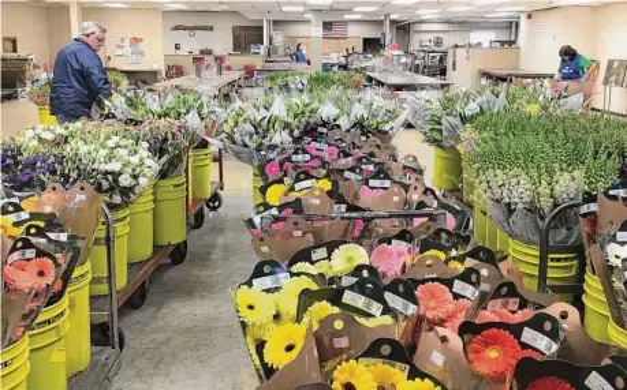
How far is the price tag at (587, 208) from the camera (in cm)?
233.2
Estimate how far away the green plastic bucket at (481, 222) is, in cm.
365.4
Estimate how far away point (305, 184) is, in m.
2.98
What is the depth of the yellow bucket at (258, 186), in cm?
427.5
